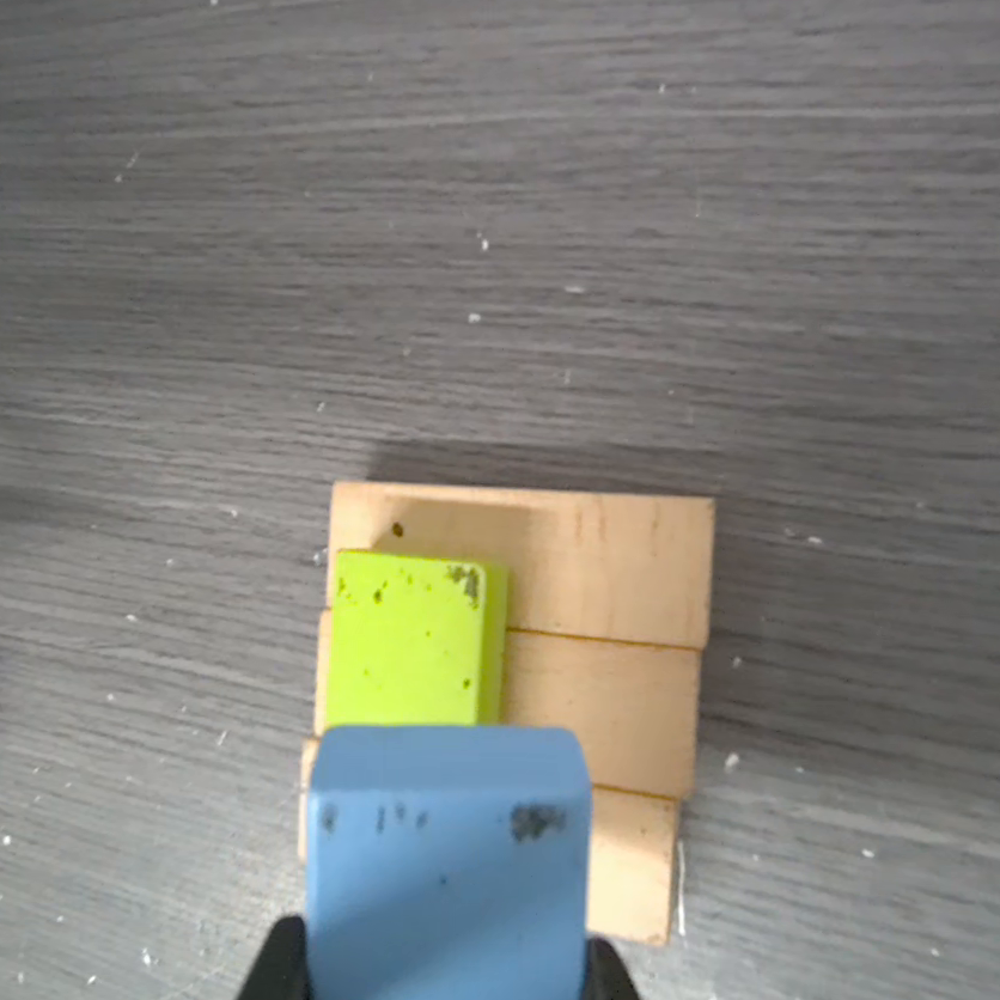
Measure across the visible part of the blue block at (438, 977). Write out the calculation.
Physical size ~ 2.7 cm
Opposite edges: (311, 977), (581, 977)
Size in pixels = 581 - 311 = 270 px
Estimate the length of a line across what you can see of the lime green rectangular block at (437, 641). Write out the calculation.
Physical size ~ 3.2 cm
Opposite edges: (331, 638), (503, 644)
Size in pixels = sqrt((503 - 331)**2 + (644 - 638)**2) = 172 px
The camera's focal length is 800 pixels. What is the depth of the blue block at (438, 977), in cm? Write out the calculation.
Depth = focal length * physical size / size in pixels = 800 * 2.7 / 270 = 8.0 cm
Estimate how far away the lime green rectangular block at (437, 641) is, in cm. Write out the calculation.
Depth = focal length * physical size / size in pixels = 800 * 3.2 / 172 = 14.9 cm
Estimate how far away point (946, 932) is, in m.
0.138
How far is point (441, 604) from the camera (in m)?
0.141
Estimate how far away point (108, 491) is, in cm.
20.0
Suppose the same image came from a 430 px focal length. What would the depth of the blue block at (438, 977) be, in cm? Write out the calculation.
Depth = focal length * physical size / size in pixels = 430 * 2.7 / 270 = 4.3 cm
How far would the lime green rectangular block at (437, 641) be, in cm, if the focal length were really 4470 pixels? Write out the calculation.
Depth = focal length * physical size / size in pixels = 4470 * 3.2 / 172 = 83.2 cm
